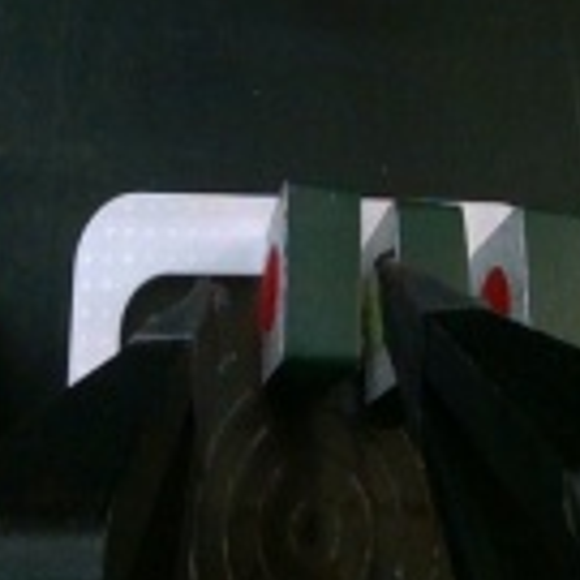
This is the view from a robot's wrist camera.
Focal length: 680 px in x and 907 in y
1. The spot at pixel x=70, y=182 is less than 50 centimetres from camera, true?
Yep.
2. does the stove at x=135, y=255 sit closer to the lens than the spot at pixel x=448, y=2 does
Yep.
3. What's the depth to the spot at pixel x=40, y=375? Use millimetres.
232
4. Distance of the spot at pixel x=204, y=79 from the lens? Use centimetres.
26.6
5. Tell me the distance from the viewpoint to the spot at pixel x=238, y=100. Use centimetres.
26.6
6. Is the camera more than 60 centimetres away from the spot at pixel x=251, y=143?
Nope.
